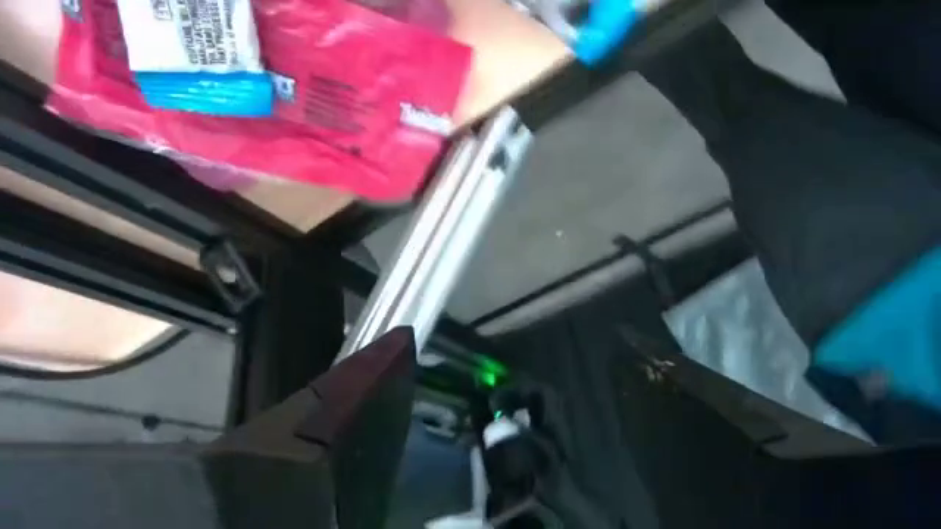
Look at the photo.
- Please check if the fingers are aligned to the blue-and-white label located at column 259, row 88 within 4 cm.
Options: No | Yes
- No
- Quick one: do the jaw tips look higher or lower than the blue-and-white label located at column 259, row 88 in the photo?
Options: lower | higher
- lower
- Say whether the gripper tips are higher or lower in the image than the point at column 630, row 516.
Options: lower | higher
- higher
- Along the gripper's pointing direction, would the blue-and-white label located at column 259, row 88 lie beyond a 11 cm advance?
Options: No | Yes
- No
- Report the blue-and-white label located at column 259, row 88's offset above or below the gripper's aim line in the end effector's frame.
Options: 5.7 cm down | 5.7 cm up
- 5.7 cm up
